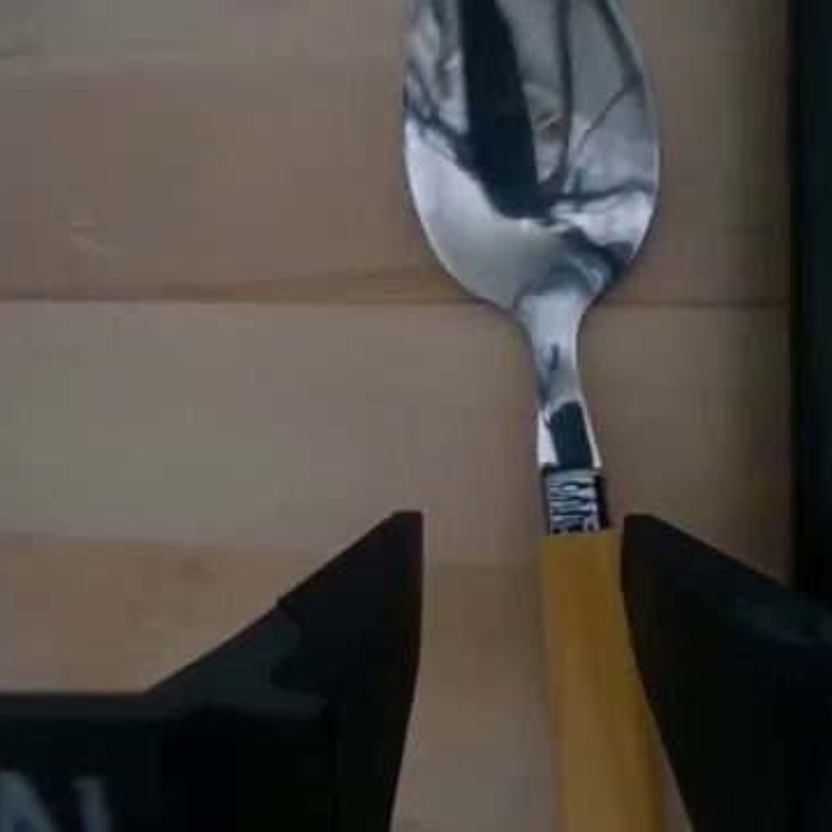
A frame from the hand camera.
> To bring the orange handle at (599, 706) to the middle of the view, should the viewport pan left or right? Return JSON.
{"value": "right"}
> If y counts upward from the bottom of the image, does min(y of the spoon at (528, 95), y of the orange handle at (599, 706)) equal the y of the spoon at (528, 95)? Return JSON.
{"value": "no"}
